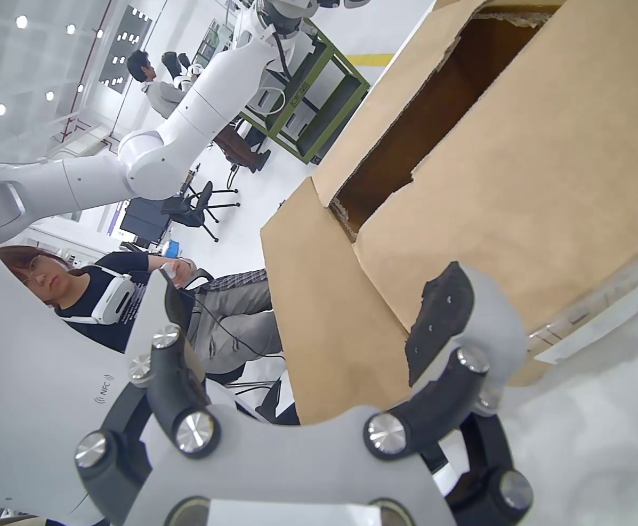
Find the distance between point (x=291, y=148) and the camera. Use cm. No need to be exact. 181 cm
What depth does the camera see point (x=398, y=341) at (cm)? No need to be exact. 18 cm
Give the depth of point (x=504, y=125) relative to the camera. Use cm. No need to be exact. 17 cm
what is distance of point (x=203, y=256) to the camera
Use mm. 3302 mm
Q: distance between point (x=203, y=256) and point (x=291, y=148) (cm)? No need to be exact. 214 cm
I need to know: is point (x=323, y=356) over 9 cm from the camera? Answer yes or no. Yes
